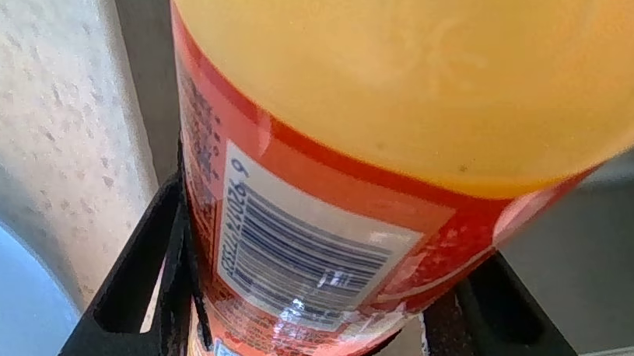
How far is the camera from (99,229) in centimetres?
21.9

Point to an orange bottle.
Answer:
(313, 232)

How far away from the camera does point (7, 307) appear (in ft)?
0.68

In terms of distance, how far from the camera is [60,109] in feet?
0.67

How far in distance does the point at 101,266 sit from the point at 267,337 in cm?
15.2

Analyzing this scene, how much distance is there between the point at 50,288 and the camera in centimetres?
20.8

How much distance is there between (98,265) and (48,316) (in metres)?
0.03

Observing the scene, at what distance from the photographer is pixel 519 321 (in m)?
0.09

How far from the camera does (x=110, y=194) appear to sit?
21.8cm

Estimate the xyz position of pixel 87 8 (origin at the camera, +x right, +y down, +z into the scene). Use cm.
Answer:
(-9.5, -7.0, 20.2)

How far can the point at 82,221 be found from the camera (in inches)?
8.49

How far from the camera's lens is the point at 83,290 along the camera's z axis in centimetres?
22.0

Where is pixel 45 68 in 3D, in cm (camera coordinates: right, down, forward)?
(-11.3, -4.6, 20.1)
